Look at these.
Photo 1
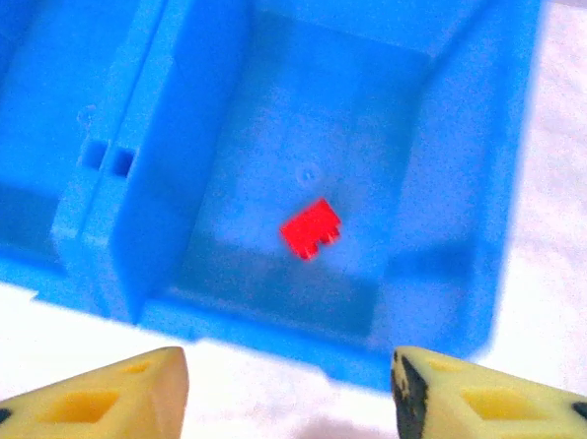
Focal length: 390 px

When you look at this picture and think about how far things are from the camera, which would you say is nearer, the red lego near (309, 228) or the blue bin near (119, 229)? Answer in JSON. {"result": "blue bin"}
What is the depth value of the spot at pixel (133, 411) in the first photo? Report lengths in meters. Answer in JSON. {"result_m": 0.063}
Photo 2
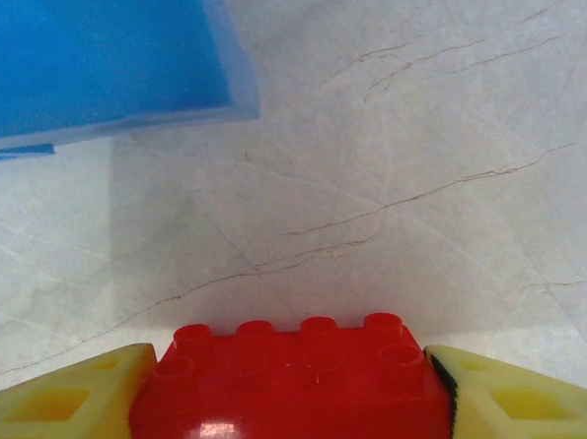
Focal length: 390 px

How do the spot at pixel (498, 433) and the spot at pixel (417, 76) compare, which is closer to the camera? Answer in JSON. {"result": "spot at pixel (498, 433)"}
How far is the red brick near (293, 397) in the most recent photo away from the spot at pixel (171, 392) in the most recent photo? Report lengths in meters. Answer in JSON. {"result_m": 0.024}
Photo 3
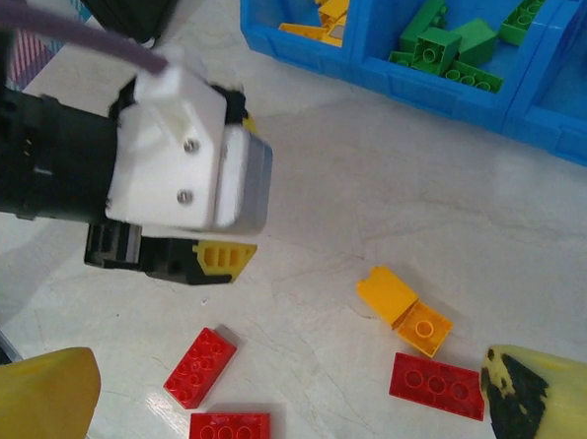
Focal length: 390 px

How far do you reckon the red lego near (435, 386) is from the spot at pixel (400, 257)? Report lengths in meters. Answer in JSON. {"result_m": 0.111}
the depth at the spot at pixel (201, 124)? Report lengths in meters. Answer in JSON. {"result_m": 0.141}
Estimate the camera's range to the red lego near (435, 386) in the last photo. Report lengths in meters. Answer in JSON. {"result_m": 0.285}
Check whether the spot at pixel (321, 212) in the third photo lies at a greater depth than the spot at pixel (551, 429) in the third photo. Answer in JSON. {"result": true}
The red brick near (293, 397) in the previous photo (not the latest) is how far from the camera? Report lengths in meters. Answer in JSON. {"result_m": 0.073}
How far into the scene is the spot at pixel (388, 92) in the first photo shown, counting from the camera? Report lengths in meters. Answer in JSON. {"result_m": 0.268}
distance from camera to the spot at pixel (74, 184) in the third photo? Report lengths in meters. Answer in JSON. {"result_m": 0.170}
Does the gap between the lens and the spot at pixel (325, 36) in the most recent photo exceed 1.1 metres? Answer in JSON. {"result": false}
